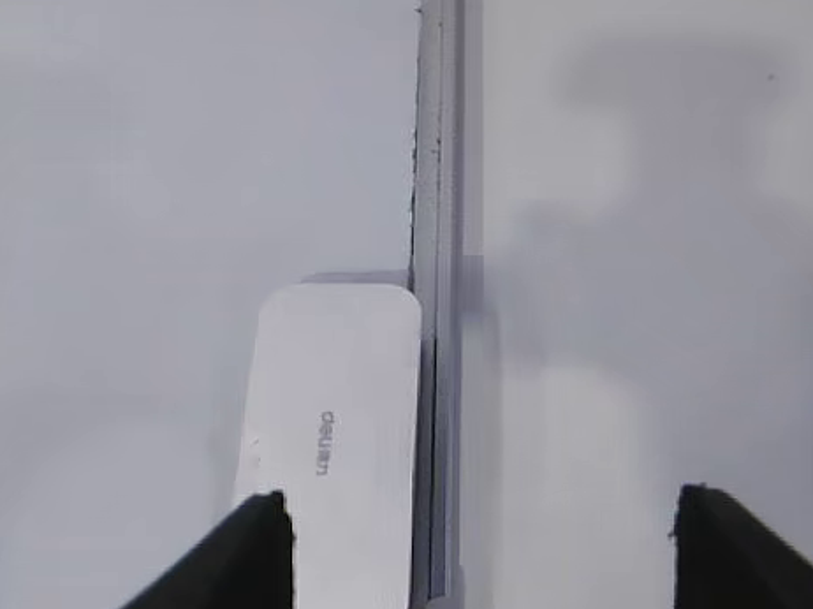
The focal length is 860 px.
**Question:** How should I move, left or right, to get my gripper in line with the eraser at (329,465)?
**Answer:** left

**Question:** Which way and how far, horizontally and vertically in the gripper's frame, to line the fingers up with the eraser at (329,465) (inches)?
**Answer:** 1.9 left, 3.3 down

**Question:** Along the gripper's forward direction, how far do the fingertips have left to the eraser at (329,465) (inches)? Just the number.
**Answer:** 6.3

